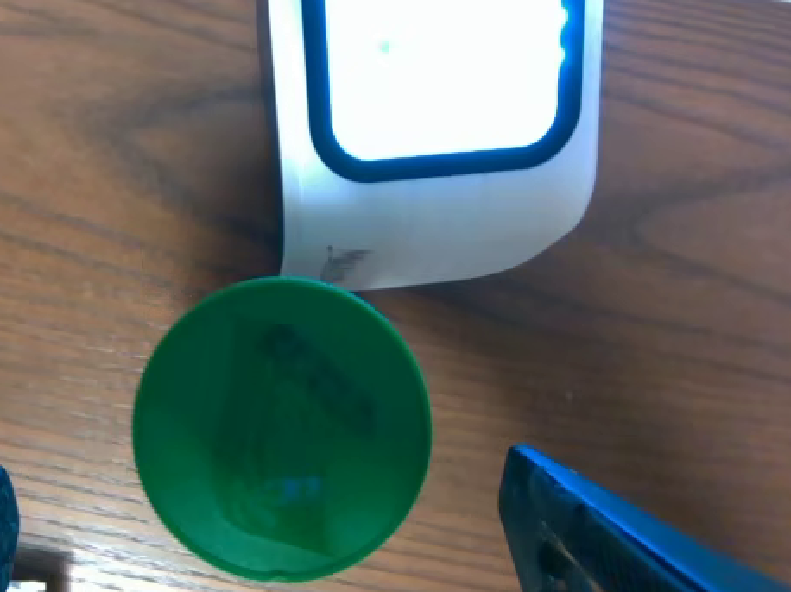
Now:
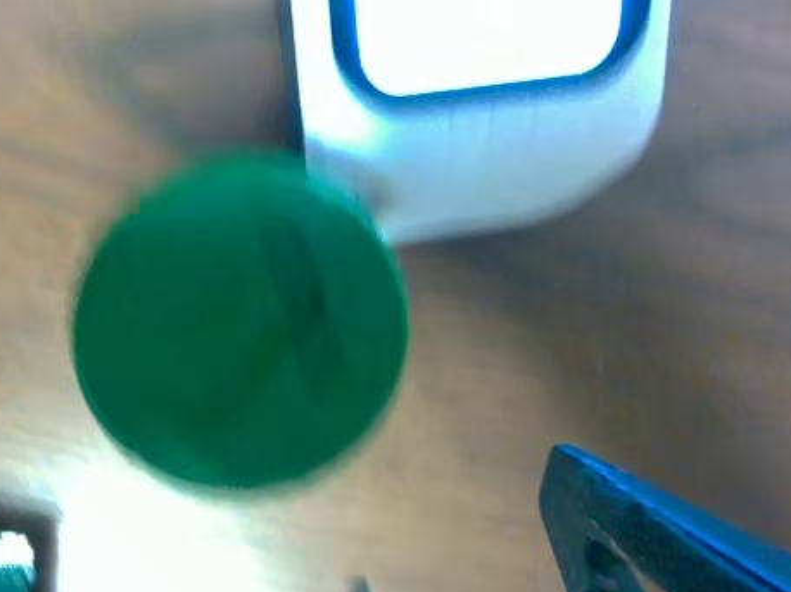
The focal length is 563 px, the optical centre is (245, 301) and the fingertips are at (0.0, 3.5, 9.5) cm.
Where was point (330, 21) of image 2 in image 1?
[307, 99]
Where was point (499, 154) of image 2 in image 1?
[460, 216]
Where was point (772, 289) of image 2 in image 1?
[715, 322]
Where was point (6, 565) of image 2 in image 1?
out of view
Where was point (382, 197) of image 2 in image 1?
[357, 253]
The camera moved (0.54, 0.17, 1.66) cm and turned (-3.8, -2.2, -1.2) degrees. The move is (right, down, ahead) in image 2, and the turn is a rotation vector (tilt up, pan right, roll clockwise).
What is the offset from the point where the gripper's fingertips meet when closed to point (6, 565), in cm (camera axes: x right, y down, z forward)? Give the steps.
Match in image 1: out of view, so can't triangulate
Estimated depth: about 17.6 cm
Right of the camera: about -7.6 cm
Down from the camera: about 8.4 cm
From the fingertips = (right, down, depth) - fingertips = (-7.6, 8.4, 17.6) - (0.0, 3.5, 9.5) = (-7.6, 4.9, 8.1) cm
Between the fingers? no
